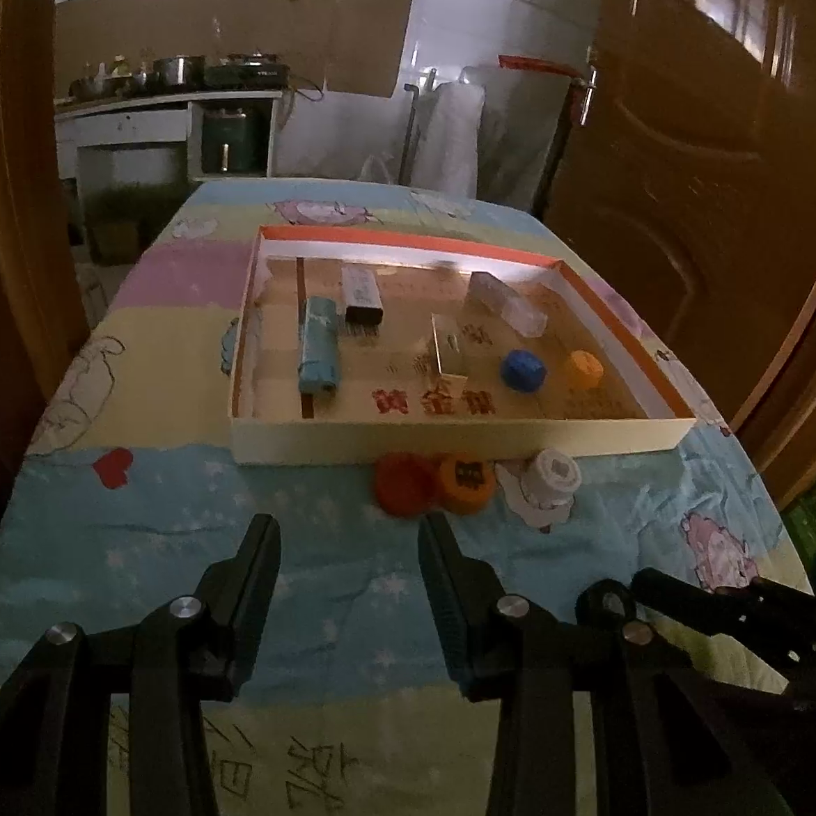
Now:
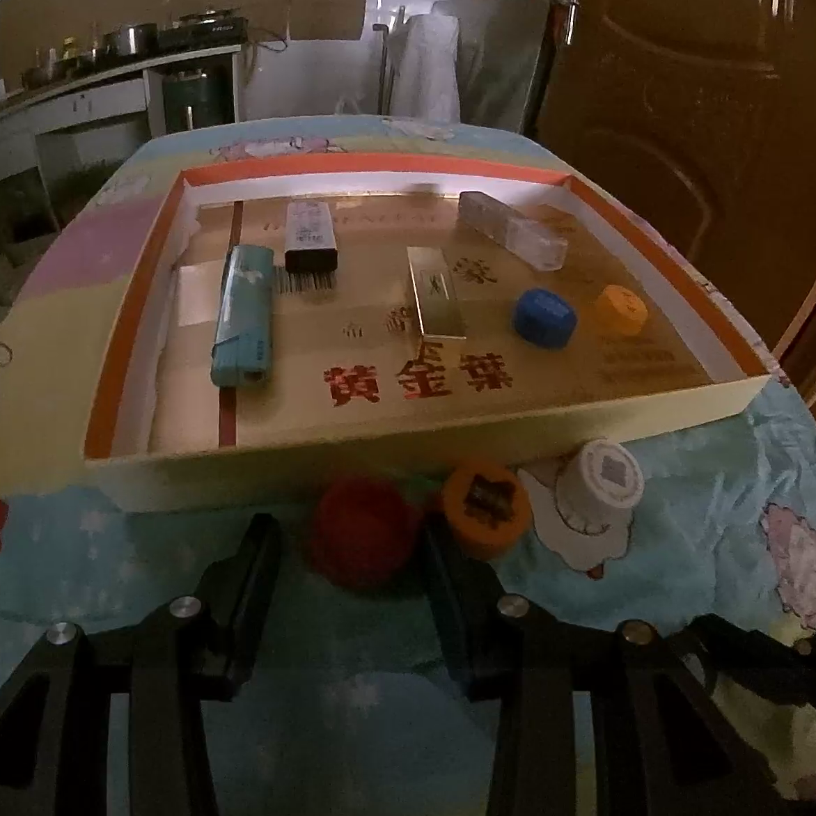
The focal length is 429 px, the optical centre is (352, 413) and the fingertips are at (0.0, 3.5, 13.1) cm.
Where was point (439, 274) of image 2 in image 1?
[453, 335]
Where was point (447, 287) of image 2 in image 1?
[457, 344]
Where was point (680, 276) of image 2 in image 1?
[636, 347]
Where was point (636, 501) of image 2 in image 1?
[575, 489]
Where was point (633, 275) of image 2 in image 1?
[599, 344]
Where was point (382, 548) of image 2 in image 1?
[411, 499]
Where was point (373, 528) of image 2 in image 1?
[407, 480]
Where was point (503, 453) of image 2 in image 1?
[485, 451]
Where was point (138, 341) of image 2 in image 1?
[245, 355]
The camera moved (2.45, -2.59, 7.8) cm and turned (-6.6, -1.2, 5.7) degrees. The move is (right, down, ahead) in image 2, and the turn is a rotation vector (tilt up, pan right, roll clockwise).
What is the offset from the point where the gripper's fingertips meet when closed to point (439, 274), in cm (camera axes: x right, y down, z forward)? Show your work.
Same point in image 1: (453, 335)
Lens distortion: too large to triangulate
Estimated depth ≈ 17.7 cm
Right of the camera ≈ 3.8 cm
Down from the camera ≈ -6.1 cm
From the fingertips = (right, down, depth) − fingertips = (3.8, -6.1, 17.7) − (0.0, 3.5, 13.1) = (3.8, -9.6, 4.6) cm
Between the fingers? no
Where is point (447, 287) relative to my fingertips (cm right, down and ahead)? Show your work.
Same point in image 1: (457, 344)
Lens distortion: small
With the camera's turn undone = (457, 344) rotated by (6.6, 1.2, -5.7) degrees = (459, 281)
Disparity in x = 459 − 447 = 12 px
Pixels from centre = 459 − 352 = 107 px
Depth = (focal length × move right − pixels from centre × move ahead) ÷ disparity = (429 × 2.45 − 107 × 7.8) ÷ 12 = (1051.05 − 834.6) ÷ 12 = 216.45 ÷ 12 = 18.0 cm
Right of the camera ≈ 4.1 cm
Down from the camera ≈ -5.6 cm
From the fingertips = (right, down, depth) − fingertips = (4.1, -5.6, 18.0) − (0.0, 3.5, 13.1) = (4.1, -9.1, 4.9) cm
Between the fingers? no
